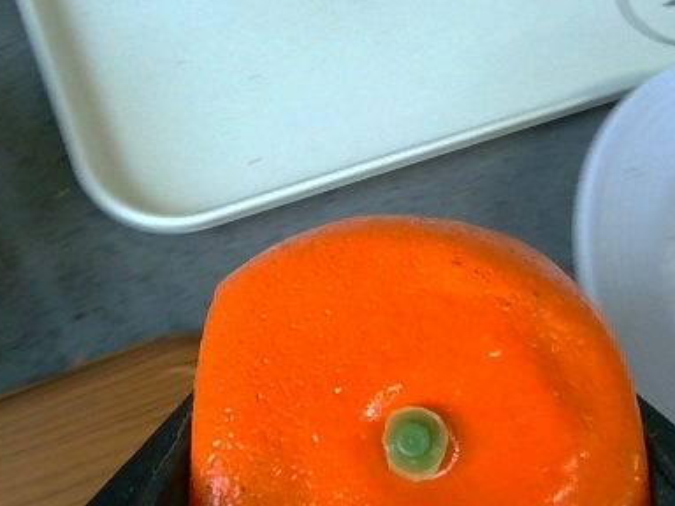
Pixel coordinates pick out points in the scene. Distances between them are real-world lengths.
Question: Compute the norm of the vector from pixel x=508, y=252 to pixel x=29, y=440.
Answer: I get 0.152 m.

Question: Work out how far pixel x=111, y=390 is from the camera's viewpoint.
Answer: I'd say 0.197 m.

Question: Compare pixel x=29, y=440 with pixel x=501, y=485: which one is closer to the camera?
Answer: It looks like pixel x=501, y=485 is nearer.

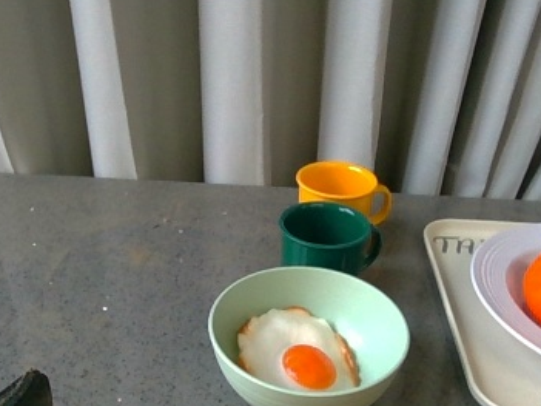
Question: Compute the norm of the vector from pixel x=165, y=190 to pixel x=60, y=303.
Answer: I get 0.224 m.

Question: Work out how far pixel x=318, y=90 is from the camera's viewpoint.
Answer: I'd say 0.683 m.

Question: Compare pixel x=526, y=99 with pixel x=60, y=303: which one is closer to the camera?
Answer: It looks like pixel x=60, y=303 is nearer.

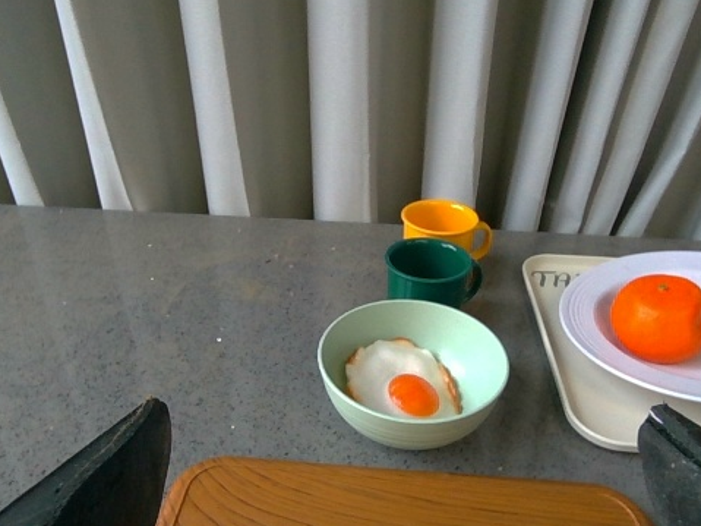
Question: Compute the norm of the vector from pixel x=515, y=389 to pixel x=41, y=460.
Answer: I get 0.344 m.

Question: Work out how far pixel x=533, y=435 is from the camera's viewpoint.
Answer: I'd say 0.405 m.

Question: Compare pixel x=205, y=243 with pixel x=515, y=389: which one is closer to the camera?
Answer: It looks like pixel x=515, y=389 is nearer.

